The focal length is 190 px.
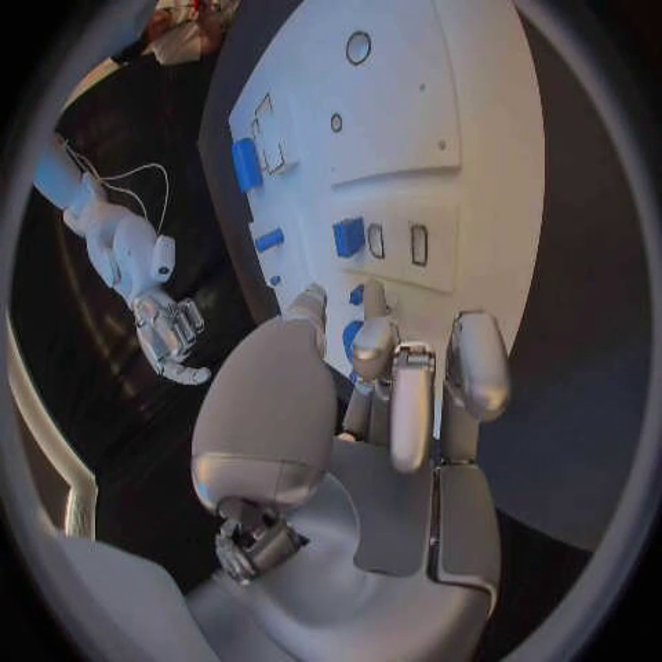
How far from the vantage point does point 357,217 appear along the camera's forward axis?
14.7 centimetres

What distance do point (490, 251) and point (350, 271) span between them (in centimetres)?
12.7

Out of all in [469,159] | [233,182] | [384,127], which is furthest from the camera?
[233,182]

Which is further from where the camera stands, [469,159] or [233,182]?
[233,182]

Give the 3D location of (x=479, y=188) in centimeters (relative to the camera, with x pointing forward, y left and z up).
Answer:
(7.9, -8.6, 6.8)

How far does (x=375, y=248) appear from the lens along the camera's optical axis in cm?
14.7

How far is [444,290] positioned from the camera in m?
0.119

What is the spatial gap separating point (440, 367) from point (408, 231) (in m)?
0.101

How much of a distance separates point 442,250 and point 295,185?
0.534ft

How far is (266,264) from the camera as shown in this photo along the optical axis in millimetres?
299

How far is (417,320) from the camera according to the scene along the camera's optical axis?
154 millimetres

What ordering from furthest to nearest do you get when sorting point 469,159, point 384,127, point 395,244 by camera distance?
point 395,244 → point 384,127 → point 469,159

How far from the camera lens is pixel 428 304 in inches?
5.49

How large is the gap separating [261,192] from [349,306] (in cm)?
19.3

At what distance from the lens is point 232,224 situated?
0.379m

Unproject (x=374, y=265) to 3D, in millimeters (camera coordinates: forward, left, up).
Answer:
(155, -35, 45)

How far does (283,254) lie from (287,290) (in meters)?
0.050

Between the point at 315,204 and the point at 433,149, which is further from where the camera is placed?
the point at 315,204

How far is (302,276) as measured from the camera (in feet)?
0.794

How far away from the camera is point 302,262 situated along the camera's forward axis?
0.232m

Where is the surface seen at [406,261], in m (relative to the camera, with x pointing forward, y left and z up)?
(0.132, -0.054, 0.042)
